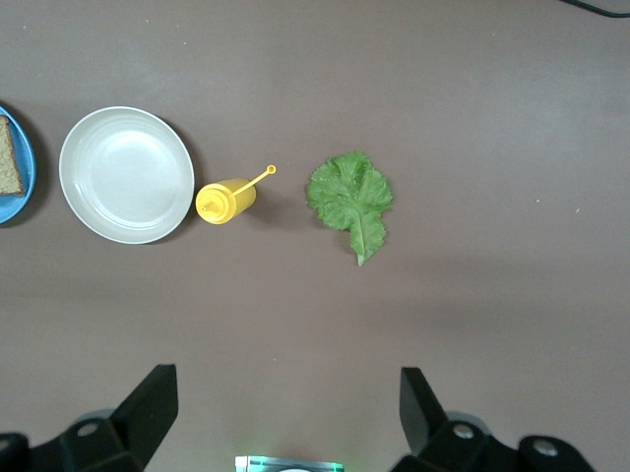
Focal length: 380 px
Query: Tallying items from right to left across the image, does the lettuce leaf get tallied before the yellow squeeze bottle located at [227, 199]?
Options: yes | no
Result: yes
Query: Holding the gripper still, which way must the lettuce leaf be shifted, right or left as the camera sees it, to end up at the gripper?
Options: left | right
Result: left
